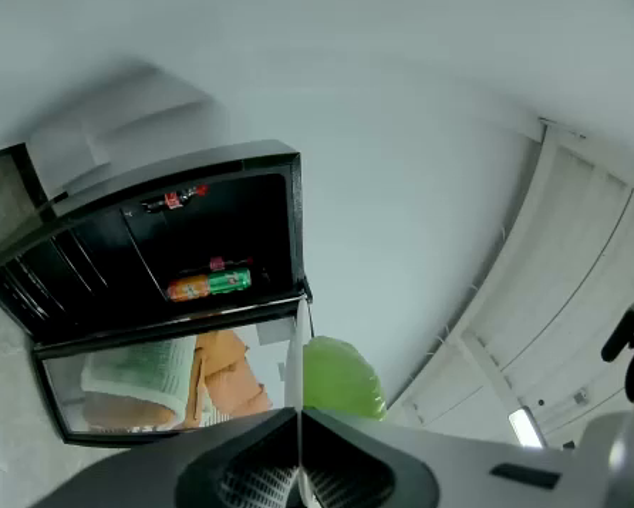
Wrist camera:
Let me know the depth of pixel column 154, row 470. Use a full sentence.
The z-distance from the camera to pixel column 154, row 470 is 2.9 centimetres.

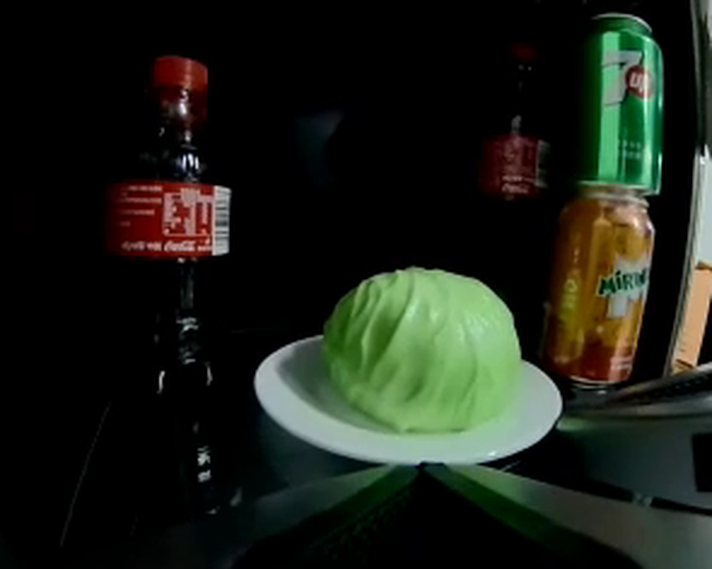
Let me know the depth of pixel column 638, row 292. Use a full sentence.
The z-distance from the camera to pixel column 638, row 292 is 16.4 centimetres.

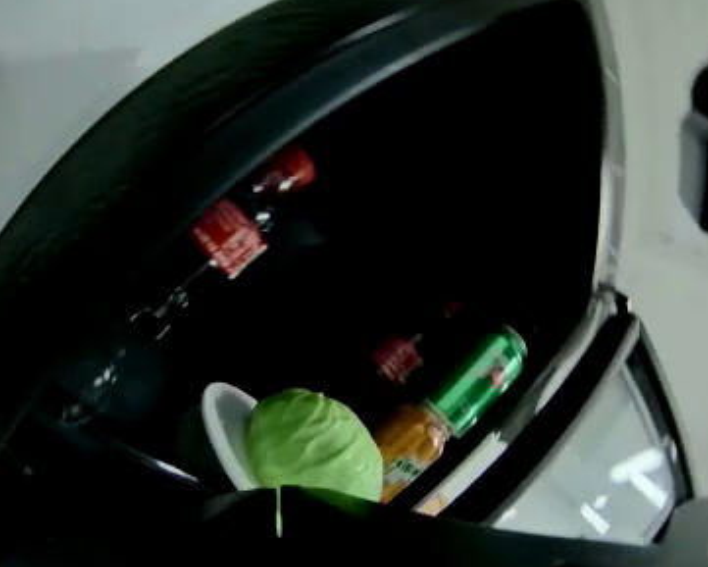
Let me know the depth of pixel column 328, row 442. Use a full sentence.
The z-distance from the camera to pixel column 328, row 442 is 12.2 centimetres.

